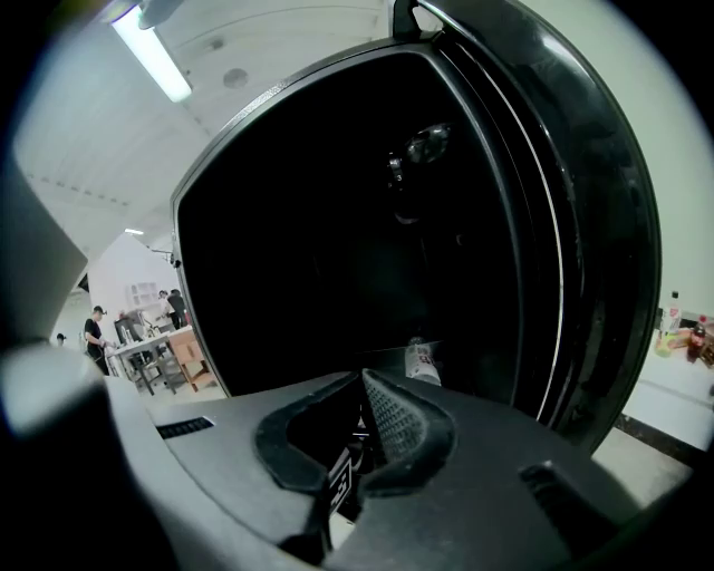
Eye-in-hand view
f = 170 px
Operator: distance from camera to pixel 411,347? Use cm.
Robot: Its depth is about 38.9 cm.
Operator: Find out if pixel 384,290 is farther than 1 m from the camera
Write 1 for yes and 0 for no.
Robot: 0
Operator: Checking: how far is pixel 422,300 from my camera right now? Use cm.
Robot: The depth is 40.3 cm.
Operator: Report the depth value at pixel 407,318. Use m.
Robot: 0.422 m, roughly.
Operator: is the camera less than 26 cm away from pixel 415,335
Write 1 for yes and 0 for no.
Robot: 0
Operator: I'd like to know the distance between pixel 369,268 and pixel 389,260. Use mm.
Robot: Just about 54 mm.
